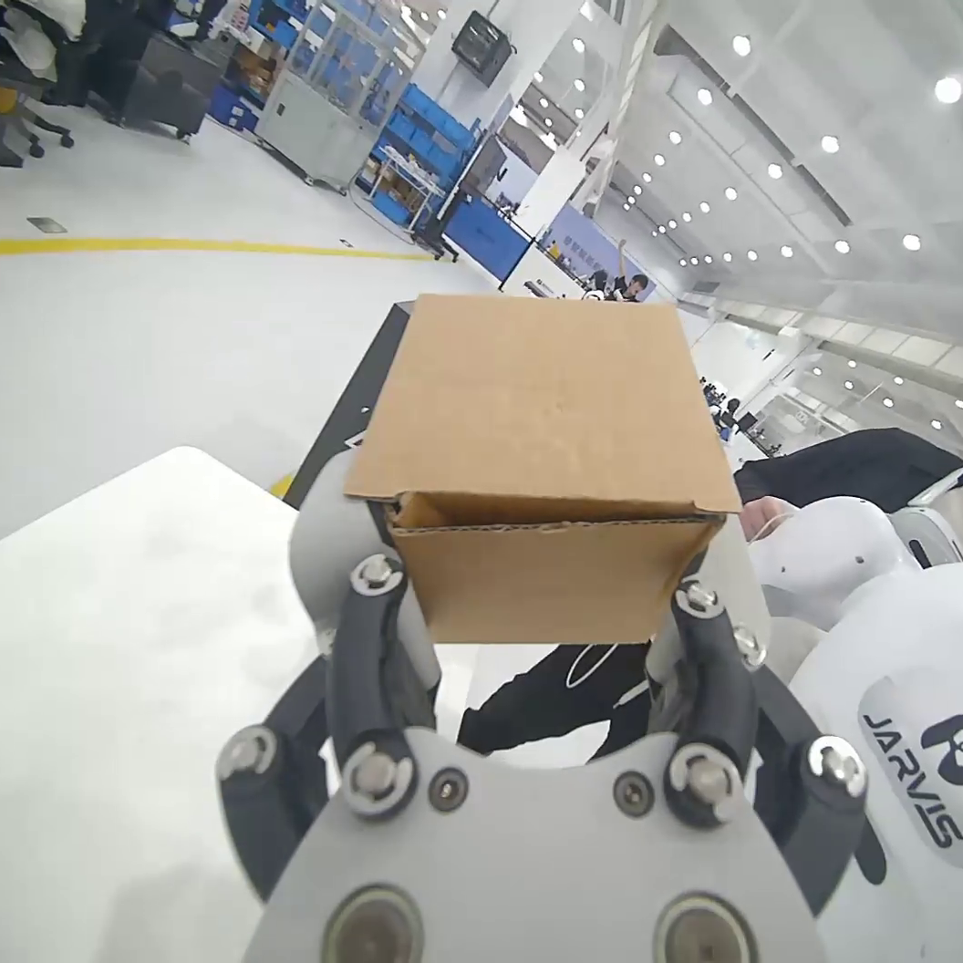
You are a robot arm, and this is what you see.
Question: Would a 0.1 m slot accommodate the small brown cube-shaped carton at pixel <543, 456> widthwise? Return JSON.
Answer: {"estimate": true}

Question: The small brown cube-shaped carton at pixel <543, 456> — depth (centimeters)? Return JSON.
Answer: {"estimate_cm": 9.8}

